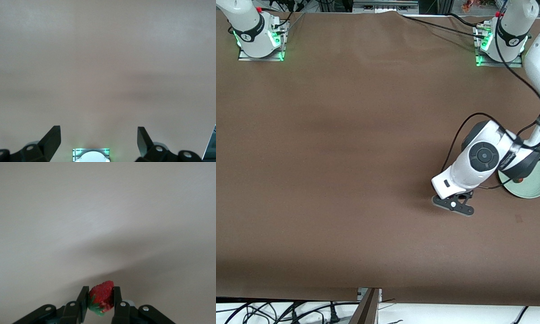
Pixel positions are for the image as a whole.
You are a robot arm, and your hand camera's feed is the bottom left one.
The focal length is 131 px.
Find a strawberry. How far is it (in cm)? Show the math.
Position in the image: (101, 297)
Edges: (100, 315), (101, 283)
Span in the image = sqrt((101 - 100)^2 + (315 - 283)^2) = 32 px
Physical span: about 3.4 cm
Depth = focal length * physical span / span in the image = 131 * 3.4 / 32 = 13.9 cm
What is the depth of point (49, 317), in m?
0.102
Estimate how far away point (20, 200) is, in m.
0.209
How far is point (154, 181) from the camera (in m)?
0.208
